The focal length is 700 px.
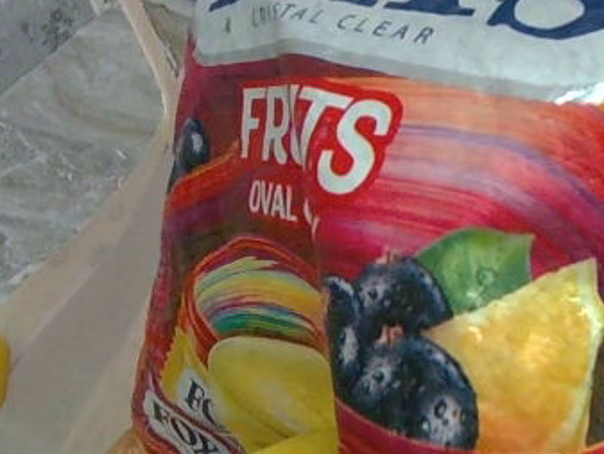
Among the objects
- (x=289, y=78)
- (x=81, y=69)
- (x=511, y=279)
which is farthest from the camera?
(x=81, y=69)

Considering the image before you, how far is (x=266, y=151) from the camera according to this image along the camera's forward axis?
10.3 cm

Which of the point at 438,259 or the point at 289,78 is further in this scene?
the point at 289,78

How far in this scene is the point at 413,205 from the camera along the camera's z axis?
2.53 inches

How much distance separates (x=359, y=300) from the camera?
2.54 inches

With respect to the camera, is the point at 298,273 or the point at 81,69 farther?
the point at 81,69

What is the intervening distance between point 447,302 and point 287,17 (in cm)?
5.1

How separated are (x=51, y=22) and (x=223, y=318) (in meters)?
0.629

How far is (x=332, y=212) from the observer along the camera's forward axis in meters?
0.071

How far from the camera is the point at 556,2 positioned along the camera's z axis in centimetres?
6.9

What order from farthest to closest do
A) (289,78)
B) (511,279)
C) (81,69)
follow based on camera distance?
(81,69), (289,78), (511,279)

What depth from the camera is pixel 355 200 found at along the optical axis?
6.9 cm

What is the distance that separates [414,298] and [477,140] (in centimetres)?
1.6

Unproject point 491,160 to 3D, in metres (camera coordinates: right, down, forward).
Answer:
(0.017, -0.006, 0.062)

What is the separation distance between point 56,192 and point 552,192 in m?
0.504

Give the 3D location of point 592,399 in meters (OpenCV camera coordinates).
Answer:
(0.025, 0.015, 0.058)

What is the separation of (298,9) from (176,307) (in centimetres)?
5.7

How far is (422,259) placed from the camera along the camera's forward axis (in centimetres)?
6.2

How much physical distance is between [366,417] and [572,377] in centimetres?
1.8

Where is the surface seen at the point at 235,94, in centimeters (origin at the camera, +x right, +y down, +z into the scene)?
(-1.0, -2.1, 11.0)

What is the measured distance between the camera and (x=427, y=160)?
6.6 cm

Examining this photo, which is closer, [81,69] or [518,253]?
[518,253]

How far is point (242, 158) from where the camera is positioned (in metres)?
0.110
